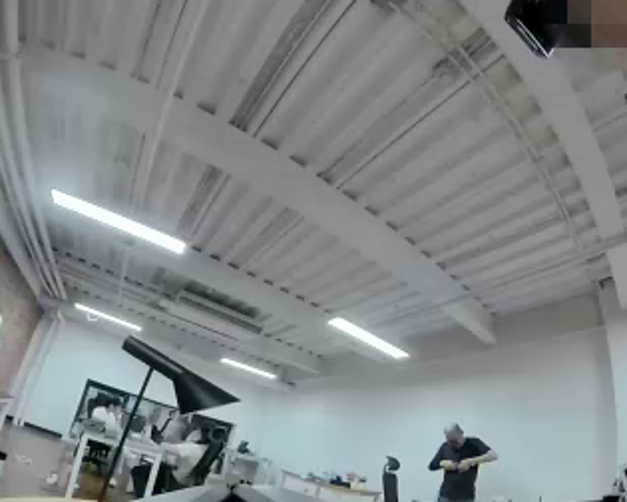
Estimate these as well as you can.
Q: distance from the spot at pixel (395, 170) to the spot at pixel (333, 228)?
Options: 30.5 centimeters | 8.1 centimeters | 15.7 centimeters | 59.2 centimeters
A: 59.2 centimeters
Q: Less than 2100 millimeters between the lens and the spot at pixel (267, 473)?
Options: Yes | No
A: No
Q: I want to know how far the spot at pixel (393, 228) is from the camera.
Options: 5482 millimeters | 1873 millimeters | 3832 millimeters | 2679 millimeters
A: 2679 millimeters
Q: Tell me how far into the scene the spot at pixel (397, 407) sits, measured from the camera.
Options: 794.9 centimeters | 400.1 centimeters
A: 400.1 centimeters
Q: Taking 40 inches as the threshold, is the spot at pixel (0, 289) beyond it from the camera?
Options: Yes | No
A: Yes
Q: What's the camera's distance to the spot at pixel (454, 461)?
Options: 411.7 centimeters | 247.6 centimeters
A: 247.6 centimeters
